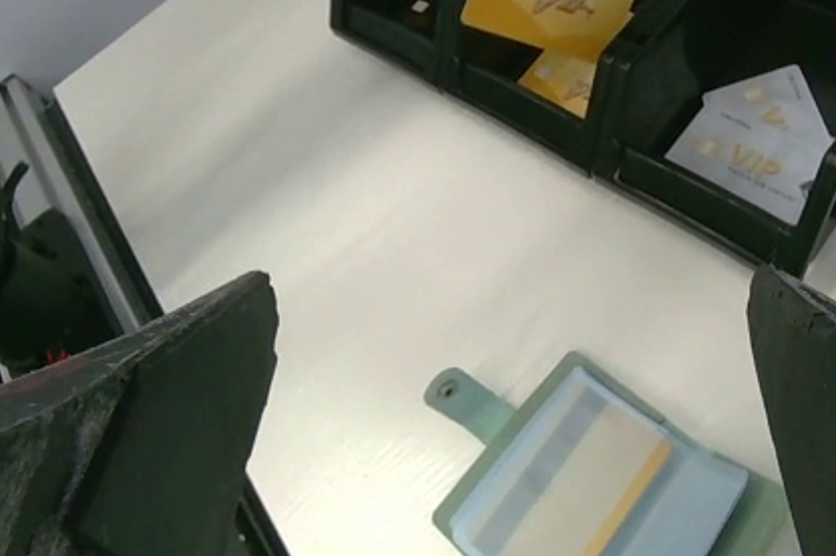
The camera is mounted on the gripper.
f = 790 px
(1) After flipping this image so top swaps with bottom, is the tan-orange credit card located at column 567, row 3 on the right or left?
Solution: Right.
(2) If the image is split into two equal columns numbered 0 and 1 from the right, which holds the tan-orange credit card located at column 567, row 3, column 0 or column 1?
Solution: Column 0.
